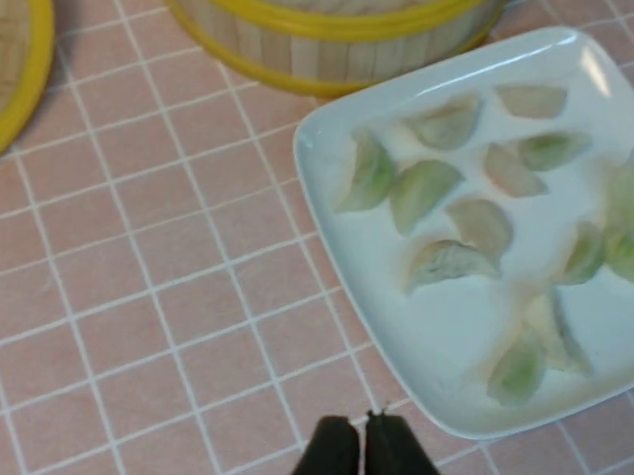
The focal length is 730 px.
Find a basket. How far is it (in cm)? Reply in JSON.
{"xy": [314, 54], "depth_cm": 45.3}
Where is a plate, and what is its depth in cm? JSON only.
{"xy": [440, 330], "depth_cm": 42.8}
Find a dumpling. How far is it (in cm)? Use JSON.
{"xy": [444, 127], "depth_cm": 46.0}
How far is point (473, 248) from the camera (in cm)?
43.2
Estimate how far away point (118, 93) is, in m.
0.476
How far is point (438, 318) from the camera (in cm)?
43.1
